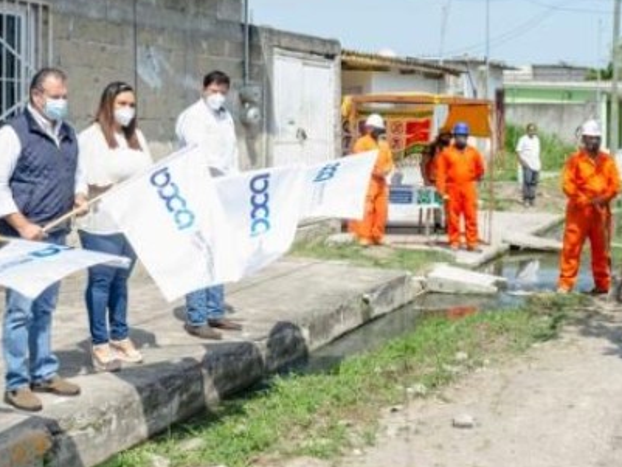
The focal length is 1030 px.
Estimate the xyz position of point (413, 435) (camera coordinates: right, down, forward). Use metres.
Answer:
(0.59, 1.15, 5.98)

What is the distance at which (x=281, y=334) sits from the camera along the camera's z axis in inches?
308

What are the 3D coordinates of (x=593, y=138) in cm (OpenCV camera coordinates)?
(270, -90, 970)

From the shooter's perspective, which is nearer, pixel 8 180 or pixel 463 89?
pixel 8 180

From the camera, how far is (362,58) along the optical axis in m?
20.2

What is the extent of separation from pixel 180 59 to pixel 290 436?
5617mm

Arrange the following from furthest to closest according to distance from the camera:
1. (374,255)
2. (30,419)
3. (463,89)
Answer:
(463,89), (374,255), (30,419)

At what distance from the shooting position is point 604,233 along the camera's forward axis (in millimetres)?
10014

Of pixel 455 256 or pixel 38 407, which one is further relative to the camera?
pixel 455 256

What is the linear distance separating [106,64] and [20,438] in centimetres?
513

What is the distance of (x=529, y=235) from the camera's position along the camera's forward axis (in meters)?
15.8

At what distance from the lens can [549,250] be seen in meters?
14.5

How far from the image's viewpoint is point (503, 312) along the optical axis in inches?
370

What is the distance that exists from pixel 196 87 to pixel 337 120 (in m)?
3.72

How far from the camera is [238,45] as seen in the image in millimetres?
11635

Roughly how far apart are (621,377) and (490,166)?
8034 mm

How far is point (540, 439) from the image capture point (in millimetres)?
5819

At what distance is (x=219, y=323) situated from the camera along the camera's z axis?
7616mm

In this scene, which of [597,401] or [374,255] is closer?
[597,401]

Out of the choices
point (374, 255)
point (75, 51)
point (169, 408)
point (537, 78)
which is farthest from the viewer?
point (537, 78)

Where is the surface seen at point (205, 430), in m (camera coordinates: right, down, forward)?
(-0.61, 1.15, 6.17)

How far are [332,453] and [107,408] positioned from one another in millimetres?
1227

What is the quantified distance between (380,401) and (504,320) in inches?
104
